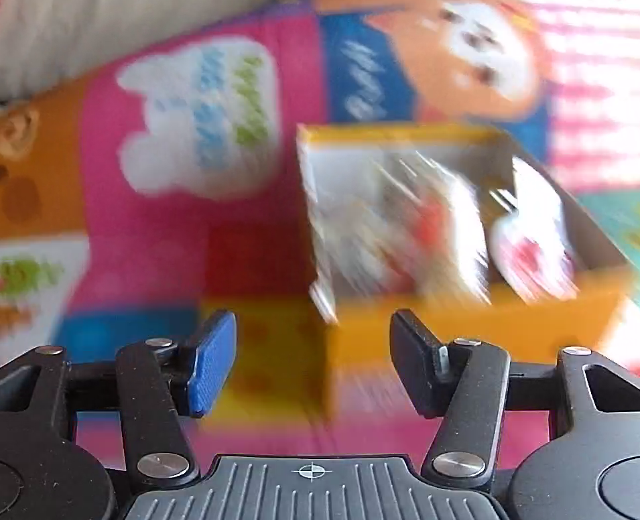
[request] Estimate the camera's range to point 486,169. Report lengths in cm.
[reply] 34.8 cm
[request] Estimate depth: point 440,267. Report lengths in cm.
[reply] 25.0 cm
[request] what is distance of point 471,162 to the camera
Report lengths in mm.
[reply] 351 mm
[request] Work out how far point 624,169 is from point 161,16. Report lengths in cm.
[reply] 84.0 cm
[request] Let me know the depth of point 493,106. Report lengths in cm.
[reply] 38.3 cm
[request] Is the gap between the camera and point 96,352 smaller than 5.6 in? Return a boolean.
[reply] false
